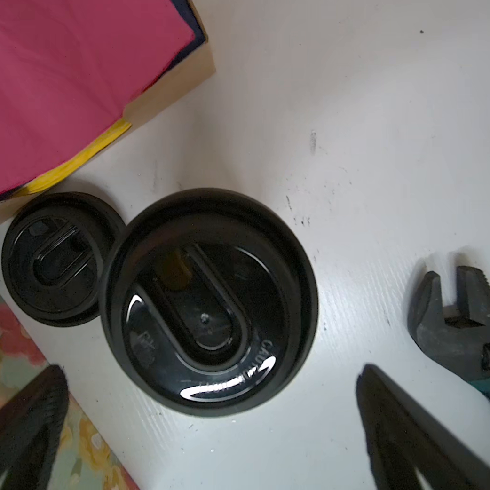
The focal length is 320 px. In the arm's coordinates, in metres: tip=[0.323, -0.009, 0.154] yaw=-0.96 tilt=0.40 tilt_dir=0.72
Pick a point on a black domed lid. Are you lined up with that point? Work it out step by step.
Black domed lid: pixel (61, 235)
Going straight down, the gripper lands at: (212, 344)
Offset right in the image ≈ -0.107 m
Offset up in the image ≈ 0.022 m
Image right, in the arm's axes = (cos(yaw), sin(yaw)) = (cos(-0.96), sin(-0.96)) = (0.574, -0.819)
Image up, in the arm's axes = (-sin(yaw), cos(yaw)) = (0.819, 0.574)
Move = offset right × image right + offset up × image up = -0.107 × (0.574, -0.819) + 0.022 × (0.819, 0.574) = (-0.043, 0.100) m
Target = tip + move = (0.323, -0.009) + (-0.043, 0.100) = (0.280, 0.091) m
Length of the move = √((-0.043)² + 0.100²) = 0.109 m
Lined up (within 0.02 m)? 0.109 ≥ 0.02, so no
